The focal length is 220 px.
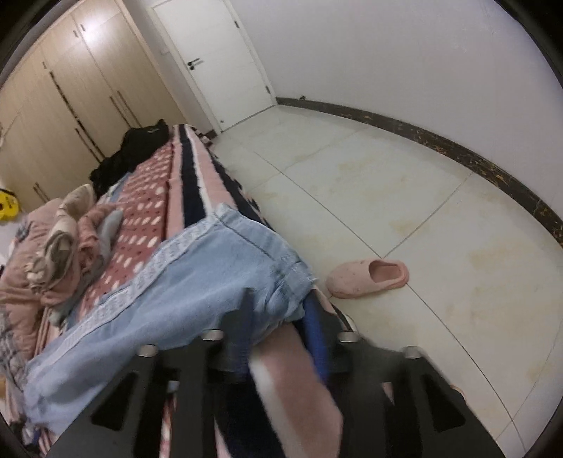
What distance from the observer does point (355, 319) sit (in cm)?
58.7

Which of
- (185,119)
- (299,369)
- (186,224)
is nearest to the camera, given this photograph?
(299,369)

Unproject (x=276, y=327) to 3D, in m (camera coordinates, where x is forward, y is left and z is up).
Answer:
(0.134, 0.000, -0.057)

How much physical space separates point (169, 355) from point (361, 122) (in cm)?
173.2

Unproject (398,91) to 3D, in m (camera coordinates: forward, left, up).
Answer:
(0.885, -0.709, 0.859)

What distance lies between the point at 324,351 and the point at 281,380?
0.066m

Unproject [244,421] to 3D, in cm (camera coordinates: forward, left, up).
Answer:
(10.1, 2.0, -11.4)

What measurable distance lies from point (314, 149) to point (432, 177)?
76.5 centimetres

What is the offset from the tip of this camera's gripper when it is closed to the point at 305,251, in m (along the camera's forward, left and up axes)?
(0.701, -0.112, -0.007)

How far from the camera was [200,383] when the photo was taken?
5.5 cm

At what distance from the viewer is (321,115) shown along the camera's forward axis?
1689mm

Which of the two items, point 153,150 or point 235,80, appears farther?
point 235,80

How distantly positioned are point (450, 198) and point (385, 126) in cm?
74.5

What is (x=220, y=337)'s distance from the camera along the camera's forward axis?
3.15 inches

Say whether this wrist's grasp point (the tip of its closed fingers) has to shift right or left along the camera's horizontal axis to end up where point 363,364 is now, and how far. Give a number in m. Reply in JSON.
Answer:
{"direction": "right", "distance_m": 0.030}

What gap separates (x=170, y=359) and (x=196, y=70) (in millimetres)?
2697

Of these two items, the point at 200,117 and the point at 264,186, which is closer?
the point at 264,186

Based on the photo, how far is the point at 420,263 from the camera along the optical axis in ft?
1.991

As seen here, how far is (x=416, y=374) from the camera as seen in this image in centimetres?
5.3

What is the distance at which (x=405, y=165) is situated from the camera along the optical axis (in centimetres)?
92.3

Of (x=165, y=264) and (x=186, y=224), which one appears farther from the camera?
(x=186, y=224)

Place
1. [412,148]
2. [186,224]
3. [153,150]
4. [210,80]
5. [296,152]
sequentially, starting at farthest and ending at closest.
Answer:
[210,80], [296,152], [412,148], [153,150], [186,224]

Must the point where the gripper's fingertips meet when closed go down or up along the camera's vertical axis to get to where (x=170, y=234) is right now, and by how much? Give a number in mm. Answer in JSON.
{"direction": "up", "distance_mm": 44}

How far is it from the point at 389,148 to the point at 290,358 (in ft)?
4.198

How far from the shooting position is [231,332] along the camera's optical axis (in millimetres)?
84

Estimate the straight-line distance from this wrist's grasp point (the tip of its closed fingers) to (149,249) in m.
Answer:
0.221

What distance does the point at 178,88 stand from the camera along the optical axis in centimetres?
180.3
